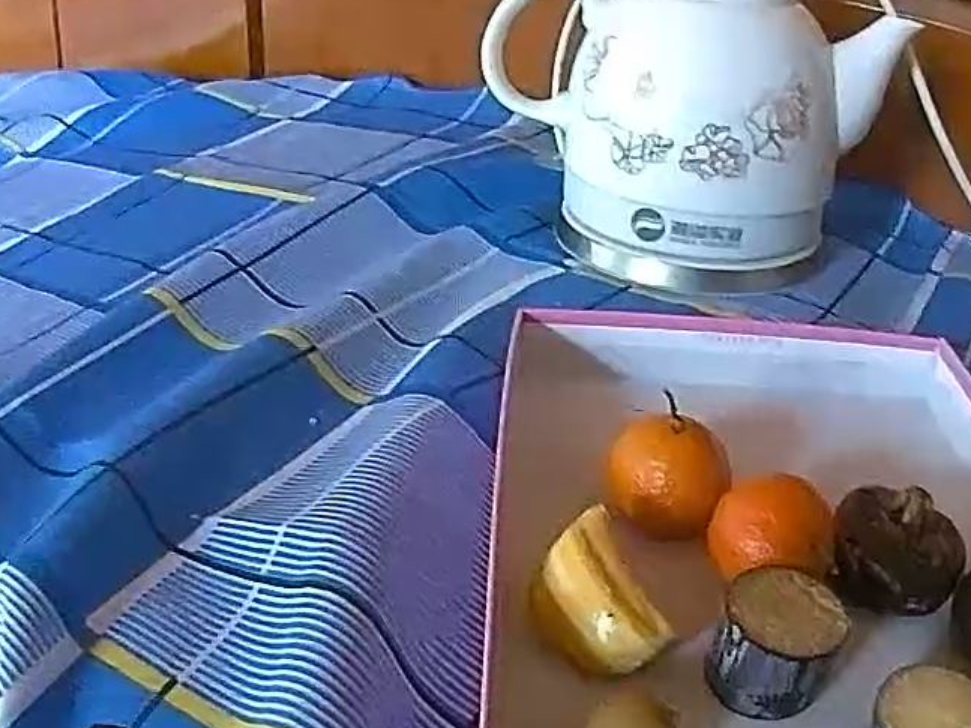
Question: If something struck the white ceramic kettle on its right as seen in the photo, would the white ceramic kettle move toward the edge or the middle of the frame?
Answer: the middle

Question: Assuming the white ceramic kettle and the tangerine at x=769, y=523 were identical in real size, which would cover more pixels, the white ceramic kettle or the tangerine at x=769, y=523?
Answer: the tangerine

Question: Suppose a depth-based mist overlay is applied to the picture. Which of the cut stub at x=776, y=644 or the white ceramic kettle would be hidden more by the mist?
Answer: the white ceramic kettle

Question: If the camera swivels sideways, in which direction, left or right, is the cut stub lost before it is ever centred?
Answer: left

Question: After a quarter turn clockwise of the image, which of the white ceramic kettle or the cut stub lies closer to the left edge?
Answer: the cut stub

